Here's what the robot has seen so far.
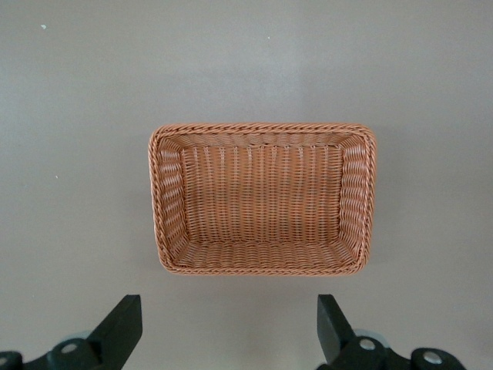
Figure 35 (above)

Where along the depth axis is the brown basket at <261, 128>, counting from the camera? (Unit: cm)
Depth: 43.9 centimetres.
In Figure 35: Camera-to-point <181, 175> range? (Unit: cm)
About 50.9 centimetres.
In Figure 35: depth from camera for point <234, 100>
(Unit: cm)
About 49.0 centimetres from the camera.
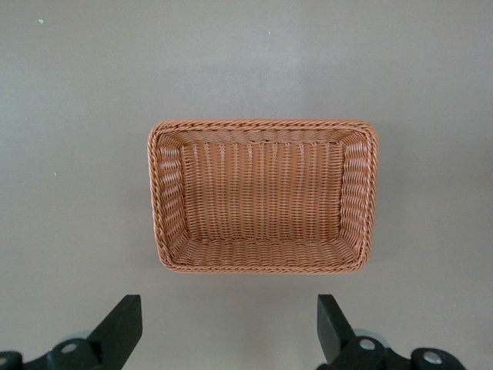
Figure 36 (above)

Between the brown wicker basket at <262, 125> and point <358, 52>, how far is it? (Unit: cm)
Approximately 19.8 centimetres.
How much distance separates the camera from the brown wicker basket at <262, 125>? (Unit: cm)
It's about 43.4 centimetres away.
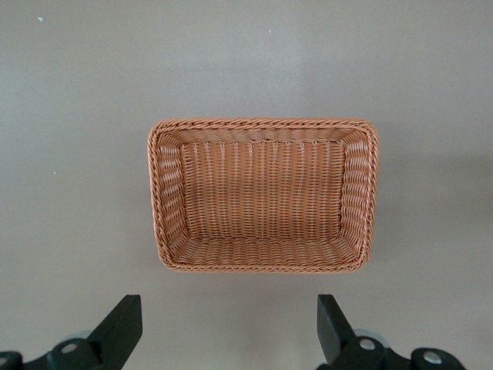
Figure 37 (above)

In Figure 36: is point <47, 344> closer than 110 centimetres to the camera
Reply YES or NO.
YES.
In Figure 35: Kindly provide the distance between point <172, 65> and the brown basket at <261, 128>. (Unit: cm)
Straight line: 18.4 centimetres.
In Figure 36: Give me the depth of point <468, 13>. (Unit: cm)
Its depth is about 45.1 centimetres.
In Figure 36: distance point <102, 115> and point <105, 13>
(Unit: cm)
Around 15.7 centimetres.
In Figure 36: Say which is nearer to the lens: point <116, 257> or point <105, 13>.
Looks like point <105, 13>.
